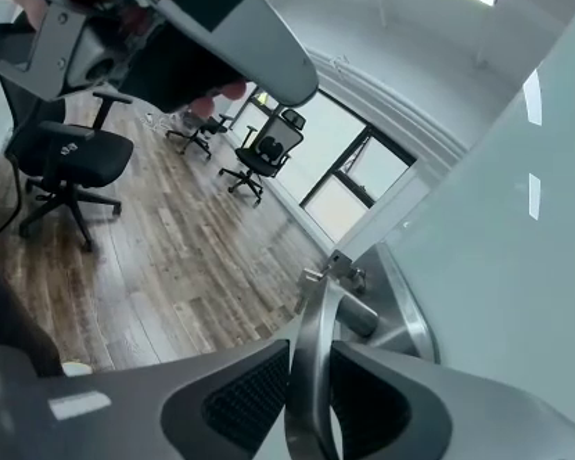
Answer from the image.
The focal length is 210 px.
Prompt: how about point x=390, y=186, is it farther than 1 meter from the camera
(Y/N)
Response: Y

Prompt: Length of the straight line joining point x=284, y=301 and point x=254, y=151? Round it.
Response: 1.9 meters

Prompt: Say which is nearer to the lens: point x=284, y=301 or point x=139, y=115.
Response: point x=284, y=301

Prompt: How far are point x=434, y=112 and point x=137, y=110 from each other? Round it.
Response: 3.8 meters

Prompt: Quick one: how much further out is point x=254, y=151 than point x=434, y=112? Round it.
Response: 0.8 meters

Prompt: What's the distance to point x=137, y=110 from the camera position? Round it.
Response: 2.4 meters

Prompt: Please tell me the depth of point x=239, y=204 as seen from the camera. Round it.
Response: 2.3 meters

